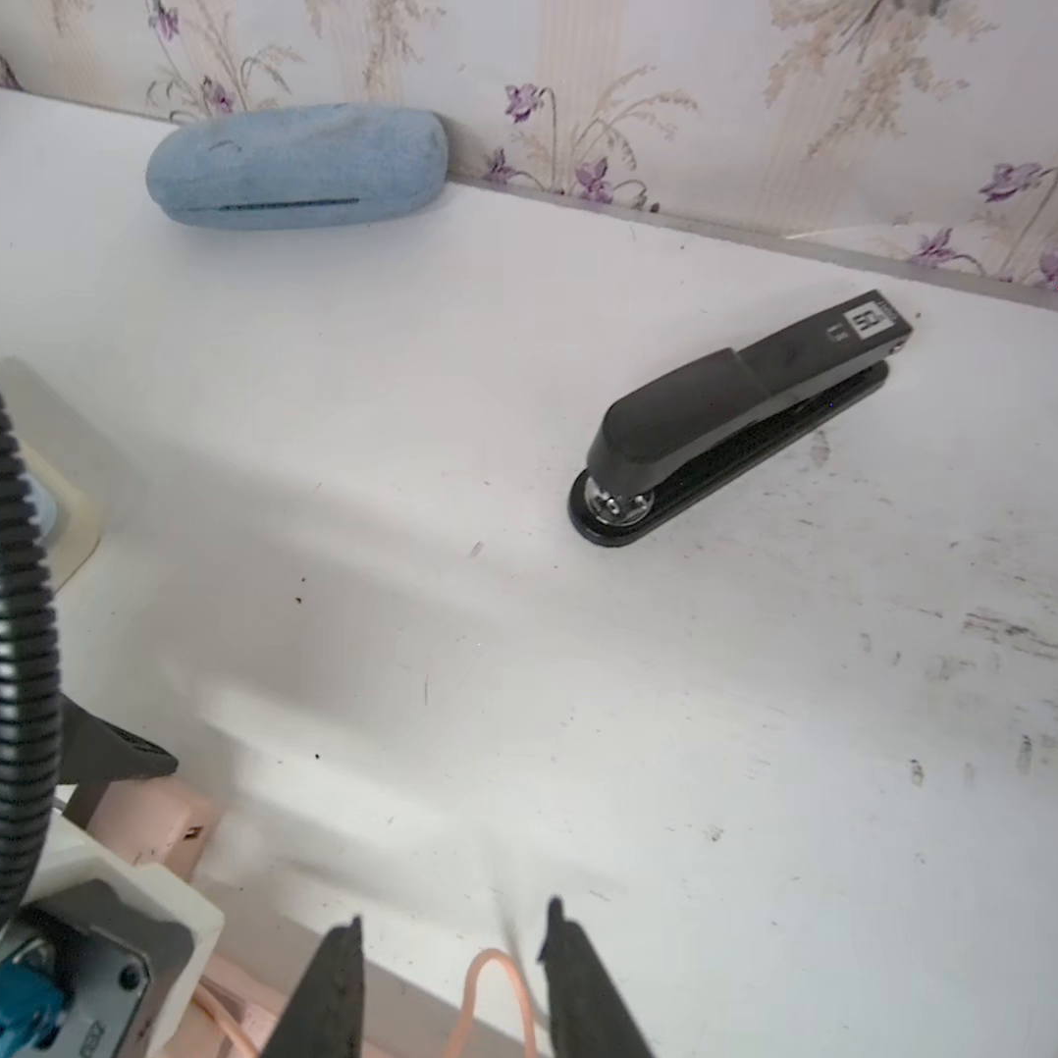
- How long would the blue case be if I held it up to a ruler?
- 15.9 centimetres
- I'm wondering how far the black stapler at pixel column 732, row 418 is from the blue case at pixel column 305, row 163.
- 24.3 centimetres
- Who's farther from the camera here, the black stapler or the blue case?
- the blue case
